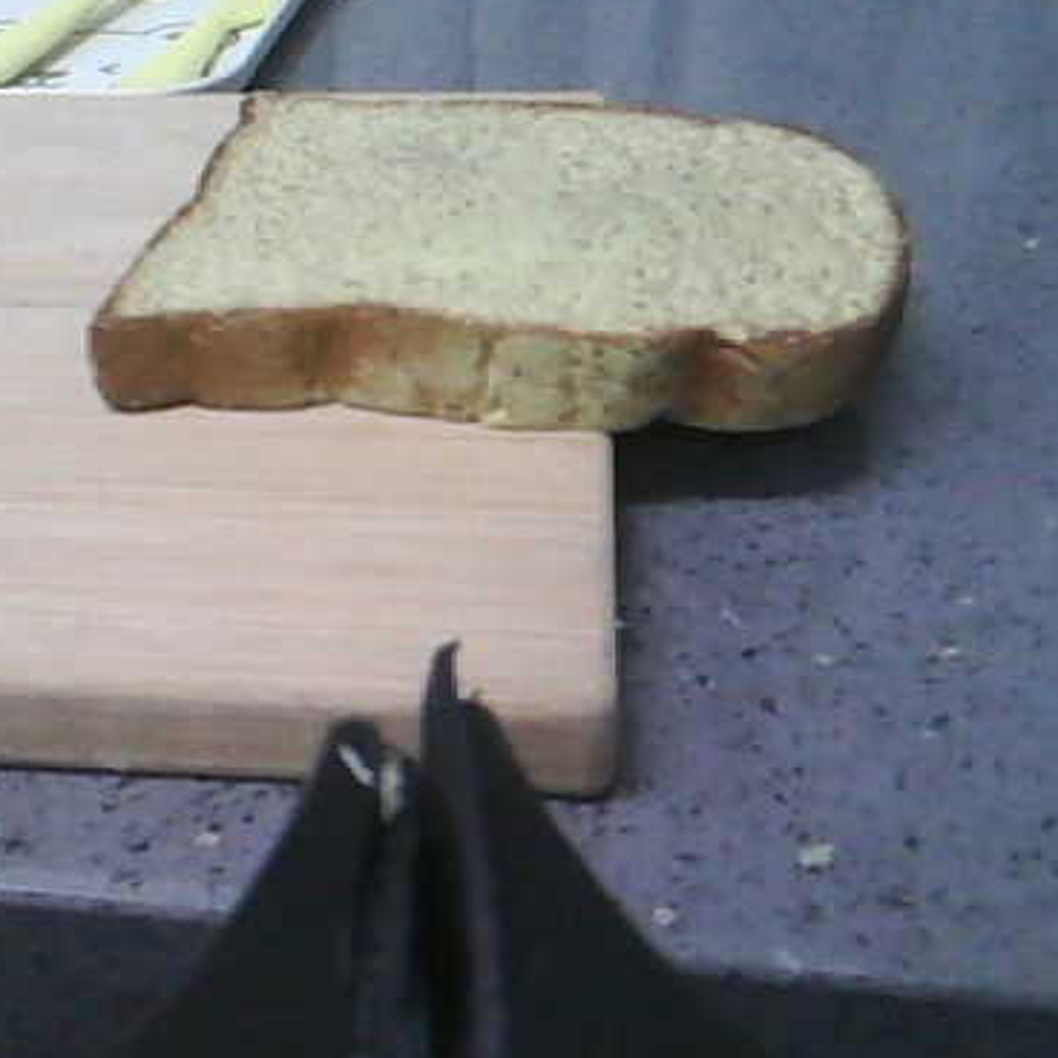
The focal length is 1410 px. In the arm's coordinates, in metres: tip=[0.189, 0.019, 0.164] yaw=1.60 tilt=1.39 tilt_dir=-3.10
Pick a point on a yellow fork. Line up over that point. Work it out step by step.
Yellow fork: at (73, 10)
Going straight down, the gripper lands: below the image
Error right in the image ≈ -0.115 m
Error up in the image ≈ 0.412 m
Image right, in the arm's axes = (cos(yaw), sin(yaw)) = (cos(1.60), sin(1.60)) = (-0.029, 1.000)
Image up, in the arm's axes = (-sin(yaw), cos(yaw)) = (-1.000, -0.029)
Move = error right × image right + error up × image up = -0.115 × (-0.029, 1.000) + 0.412 × (-1.000, -0.029) = (-0.409, -0.127) m
Goal = tip + move = (0.189, 0.019) + (-0.409, -0.127) = (-0.220, -0.108) m
Length of the move = √((-0.409)² + (-0.127)²) = 0.428 m
Lined up to begin with (within 0.02 m)? 0.428 ≥ 0.02, so no
